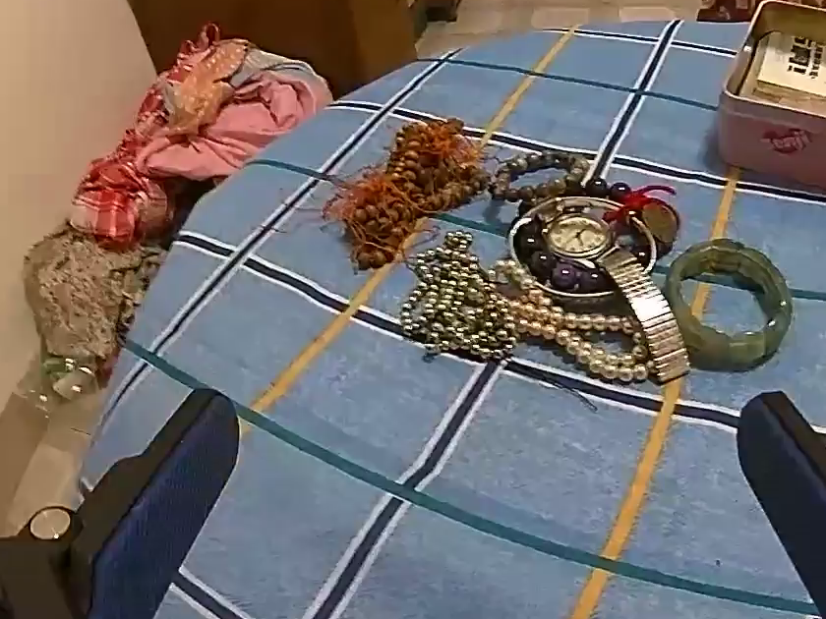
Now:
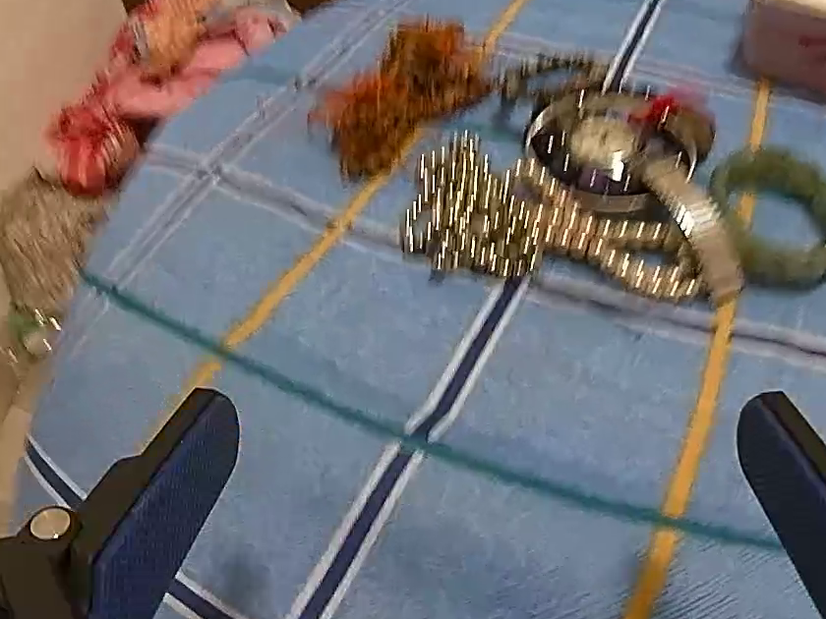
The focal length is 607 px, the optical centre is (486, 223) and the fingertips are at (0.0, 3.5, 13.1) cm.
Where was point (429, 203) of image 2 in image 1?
[425, 294]
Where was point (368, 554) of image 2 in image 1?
[364, 579]
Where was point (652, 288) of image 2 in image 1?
[609, 369]
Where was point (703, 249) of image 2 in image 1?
[655, 338]
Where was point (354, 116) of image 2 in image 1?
[363, 211]
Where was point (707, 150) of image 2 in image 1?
[671, 243]
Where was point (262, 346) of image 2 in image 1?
[282, 413]
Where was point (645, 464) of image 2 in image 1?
[592, 517]
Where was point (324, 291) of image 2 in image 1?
[336, 367]
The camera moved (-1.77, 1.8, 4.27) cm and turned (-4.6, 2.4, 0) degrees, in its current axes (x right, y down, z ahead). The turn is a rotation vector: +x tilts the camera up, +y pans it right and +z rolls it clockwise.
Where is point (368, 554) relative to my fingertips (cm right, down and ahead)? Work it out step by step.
Match in image 1: (364, 579)
Lens distortion: too large to triangulate
Depth by eye ≈ 14.9 cm
Right of the camera ≈ -3.3 cm
Down from the camera ≈ 9.2 cm
Offset = (right, down, depth) - fingertips = (-3.3, 9.2, 14.9) - (0.0, 3.5, 13.1) = (-3.3, 5.7, 1.8) cm
Is that point where the fingertips would close? no
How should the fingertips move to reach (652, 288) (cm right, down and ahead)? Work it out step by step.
Match in image 1: (609, 369)
Lens distortion: small
Corrected for the turn = (609, 369) rotated by (4.6, -2.4, 0) degrees = (581, 317)
Parallax in x = 581 - 652 = -71 px
Pixels from centre = 581 - 486 = 95 px
Depth = (focal length · move right - pixels from centre · move ahead) / parallax = (607 · (-1.77) - 95 · 4.27) / (-71) = (-1074.39 - 405.65) / (-71) = -1480.04 / (-71) = 20.8 cm
Right of the camera = (x - centre x) · depth / focal length = (652 - 486) · 20.8 / 607 = 5.7 cm
Down from the camera = (y - centre y) · depth / focal length = (288 - 223) · 20.8 / 607 = 2.2 cm
Offset = (right, down, depth) - fingertips = (5.7, 2.2, 20.8) - (0.0, 3.5, 13.1) = (5.7, -1.3, 7.7) cm
Is that point where the fingertips would close? no
